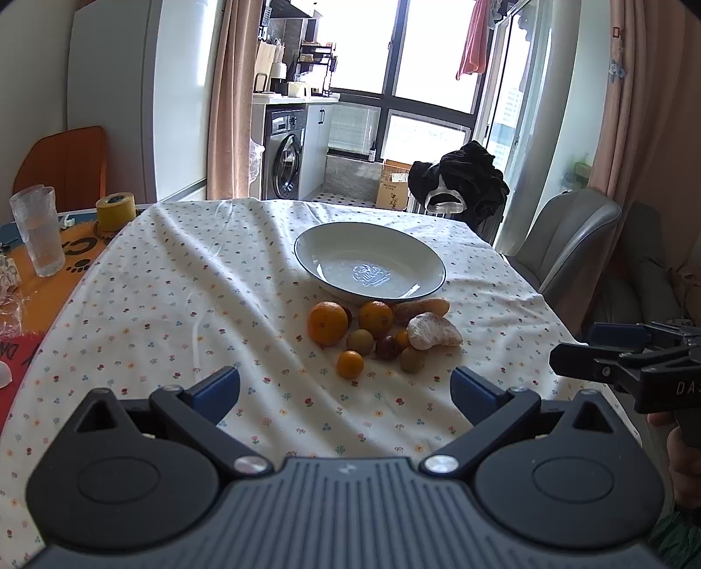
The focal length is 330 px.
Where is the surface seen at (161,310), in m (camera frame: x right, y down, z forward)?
(-0.214, 0.021, 0.333)

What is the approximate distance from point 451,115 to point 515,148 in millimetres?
1307

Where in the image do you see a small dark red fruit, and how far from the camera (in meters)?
[387,346], 0.326 meters

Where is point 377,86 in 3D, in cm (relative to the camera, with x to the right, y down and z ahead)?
(28.3, -184.7, 249.1)

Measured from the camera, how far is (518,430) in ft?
0.238

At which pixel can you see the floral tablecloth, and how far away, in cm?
[175,306], 34.3 cm

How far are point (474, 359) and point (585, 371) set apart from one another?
21.7 centimetres

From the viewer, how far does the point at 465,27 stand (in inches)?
75.48

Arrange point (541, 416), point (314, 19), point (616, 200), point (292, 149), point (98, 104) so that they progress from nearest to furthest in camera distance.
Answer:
point (541, 416) → point (98, 104) → point (616, 200) → point (292, 149) → point (314, 19)

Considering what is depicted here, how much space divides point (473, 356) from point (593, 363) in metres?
0.224

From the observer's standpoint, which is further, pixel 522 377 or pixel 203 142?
pixel 203 142

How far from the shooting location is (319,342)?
0.328 meters

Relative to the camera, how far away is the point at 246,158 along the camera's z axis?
1.343m

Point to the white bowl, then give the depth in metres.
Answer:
(370, 267), 0.473 metres

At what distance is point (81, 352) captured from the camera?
0.256 metres

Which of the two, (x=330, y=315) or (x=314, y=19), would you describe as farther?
(x=314, y=19)

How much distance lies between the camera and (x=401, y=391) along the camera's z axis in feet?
0.980

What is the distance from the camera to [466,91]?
90.61 inches

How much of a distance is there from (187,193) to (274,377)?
42.93 inches

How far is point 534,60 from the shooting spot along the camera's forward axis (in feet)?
3.774
